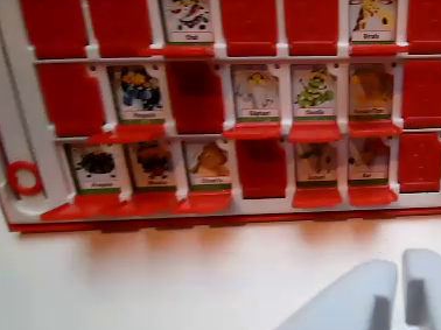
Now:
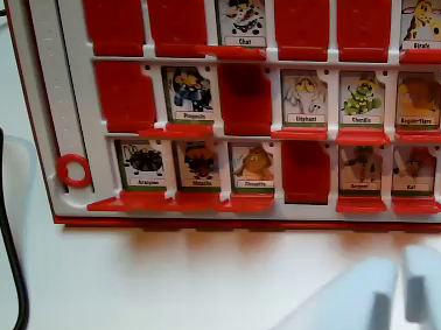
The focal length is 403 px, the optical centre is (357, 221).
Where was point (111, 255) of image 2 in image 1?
[71, 260]
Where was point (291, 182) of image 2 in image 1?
[247, 177]
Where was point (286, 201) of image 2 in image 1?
[244, 196]
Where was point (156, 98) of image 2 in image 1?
[104, 99]
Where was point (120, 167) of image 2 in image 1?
[72, 171]
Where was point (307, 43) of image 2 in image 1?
[255, 38]
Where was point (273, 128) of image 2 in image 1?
[226, 126]
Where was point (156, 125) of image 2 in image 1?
[106, 127]
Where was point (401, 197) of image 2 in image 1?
[357, 186]
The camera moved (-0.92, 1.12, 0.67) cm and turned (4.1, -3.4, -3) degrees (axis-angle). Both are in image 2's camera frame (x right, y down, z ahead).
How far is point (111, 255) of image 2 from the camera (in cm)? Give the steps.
Match in image 1: (71, 260)
Lens distortion: small
With the camera's turn undone = (71, 260) rotated by (-4.1, 3.4, 3) degrees = (101, 273)
Parallax in y = 273 - 255 = 18 px
Pixels from centre = 273 - 221 = 52 px
Depth = (focal length · move down - pixels from centre · move ahead) / parallax = (403 · 1.12 - 52 · 0.67) / 18 = (451.36 - 34.84) / 18 = 416.52 / 18 = 23.1 cm
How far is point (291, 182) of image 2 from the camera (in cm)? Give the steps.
Match in image 1: (247, 177)
Lens distortion: small
With the camera's turn undone = (247, 177) rotated by (-4.1, 3.4, 3) degrees = (275, 201)
Parallax in y = 201 - 182 = 19 px
Pixels from centre = 201 - 221 = -20 px
Depth = (focal length · move down - pixels from centre · move ahead) / parallax = (403 · 1.12 - (-20) · 0.67) / 19 = (451.36 - (-13.4)) / 19 = 464.76 / 19 = 24.5 cm
